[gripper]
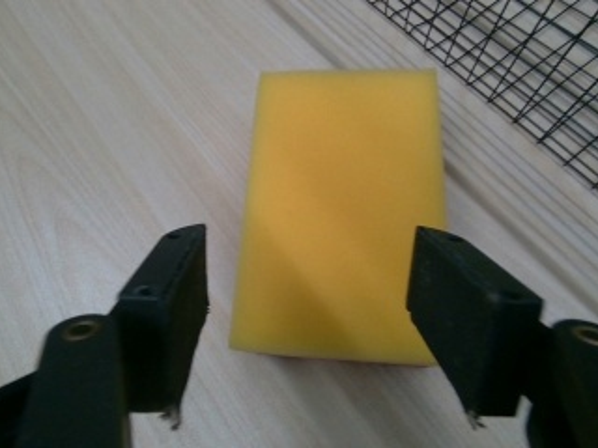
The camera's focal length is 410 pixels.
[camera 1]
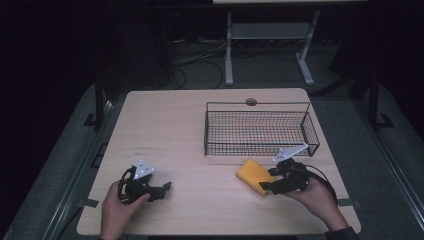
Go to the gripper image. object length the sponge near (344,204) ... 10 centimeters
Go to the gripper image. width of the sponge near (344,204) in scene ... 7 centimeters
